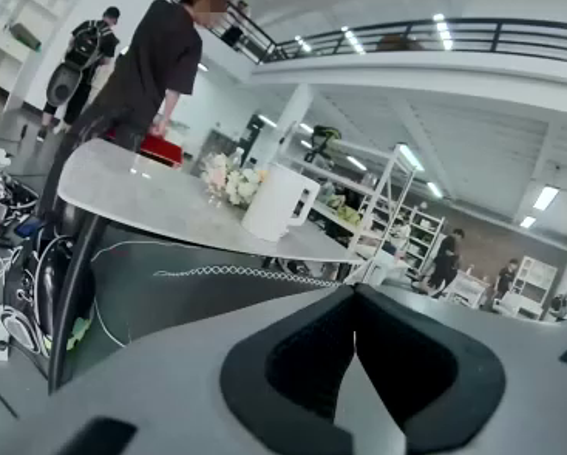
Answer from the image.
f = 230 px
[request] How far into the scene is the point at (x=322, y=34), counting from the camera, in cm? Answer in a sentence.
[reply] The estimated depth of the point at (x=322, y=34) from the camera is 362.2 centimeters.
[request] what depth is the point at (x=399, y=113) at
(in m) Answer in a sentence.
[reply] From the lens, the point at (x=399, y=113) is about 2.864 meters away.
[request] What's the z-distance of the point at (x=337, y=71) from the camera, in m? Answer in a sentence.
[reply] The point at (x=337, y=71) lies at roughly 2.841 meters from the camera.
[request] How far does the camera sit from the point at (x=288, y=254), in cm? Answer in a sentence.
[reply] Relative to the camera, the point at (x=288, y=254) sits at a depth of 80.7 centimeters.
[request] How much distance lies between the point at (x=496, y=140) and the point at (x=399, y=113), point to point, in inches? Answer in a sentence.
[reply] A string stretched from the point at (x=496, y=140) to the point at (x=399, y=113) would measure 60.5 inches.
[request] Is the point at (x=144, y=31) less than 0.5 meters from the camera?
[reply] nope
